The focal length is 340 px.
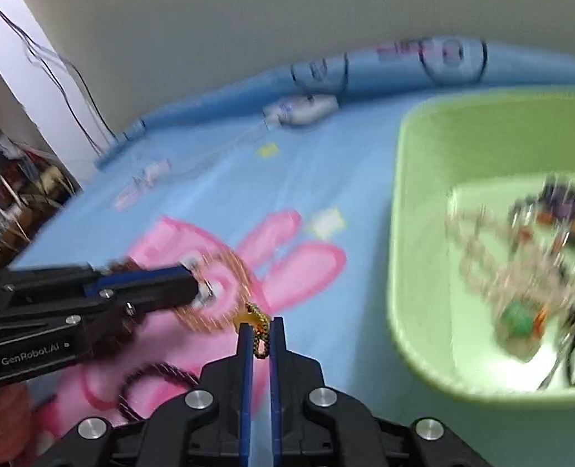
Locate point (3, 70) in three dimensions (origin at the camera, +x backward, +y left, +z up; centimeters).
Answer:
(-50.0, 62.3, 38.0)

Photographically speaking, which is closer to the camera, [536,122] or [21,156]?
[536,122]

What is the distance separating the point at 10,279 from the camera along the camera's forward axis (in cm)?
15.0

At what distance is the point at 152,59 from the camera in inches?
19.64

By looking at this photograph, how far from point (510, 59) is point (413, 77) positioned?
4.00 inches

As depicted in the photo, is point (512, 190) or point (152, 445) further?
point (512, 190)

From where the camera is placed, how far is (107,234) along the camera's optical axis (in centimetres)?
36.3

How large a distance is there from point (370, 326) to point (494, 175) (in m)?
0.125

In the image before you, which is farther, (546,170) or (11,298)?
(546,170)

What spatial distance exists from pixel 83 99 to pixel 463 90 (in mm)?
785

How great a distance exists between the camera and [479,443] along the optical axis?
0.306 feet

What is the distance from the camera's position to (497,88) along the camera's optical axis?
246mm

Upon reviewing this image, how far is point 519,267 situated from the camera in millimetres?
131

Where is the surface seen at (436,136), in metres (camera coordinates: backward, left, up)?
(-0.184, -0.089, 0.058)

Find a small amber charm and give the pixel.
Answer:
(257,326)

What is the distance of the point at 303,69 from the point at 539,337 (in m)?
0.368

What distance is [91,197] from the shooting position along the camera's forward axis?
19.95 inches

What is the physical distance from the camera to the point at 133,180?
470 millimetres
